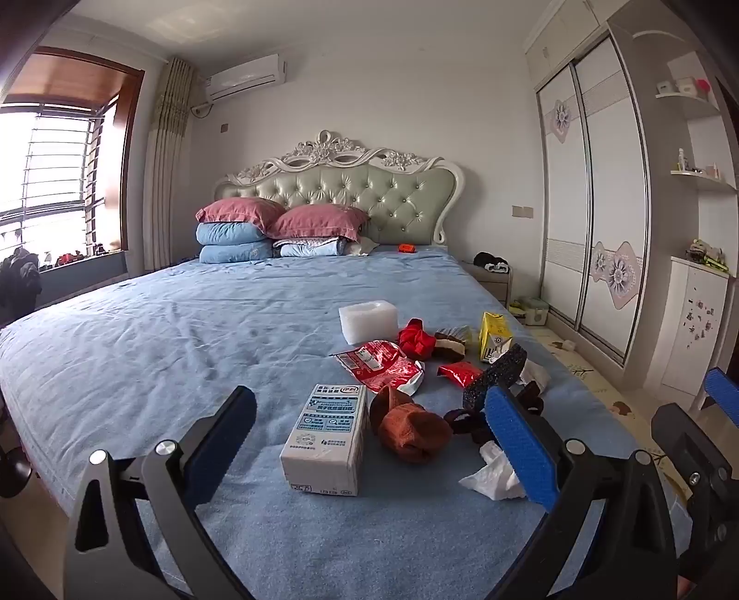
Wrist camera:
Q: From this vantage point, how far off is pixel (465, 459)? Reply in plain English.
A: The estimated depth of pixel (465, 459) from the camera is 20.9 centimeters.
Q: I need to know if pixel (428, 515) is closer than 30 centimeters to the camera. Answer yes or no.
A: yes
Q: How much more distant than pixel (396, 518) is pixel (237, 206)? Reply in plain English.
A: The depth gap between pixel (396, 518) and the farther pixel (237, 206) is 155.7 centimeters.
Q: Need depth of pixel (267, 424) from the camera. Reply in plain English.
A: In this image, the depth of pixel (267, 424) is roughly 26.3 centimeters.
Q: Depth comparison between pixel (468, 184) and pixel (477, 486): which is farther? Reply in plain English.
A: Comparing how far pixel (468, 184) and pixel (477, 486) are from the camera, the farther is pixel (468, 184).
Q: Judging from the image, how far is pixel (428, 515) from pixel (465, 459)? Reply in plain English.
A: Between pixel (428, 515) and pixel (465, 459), the distance is 7.0 centimeters.
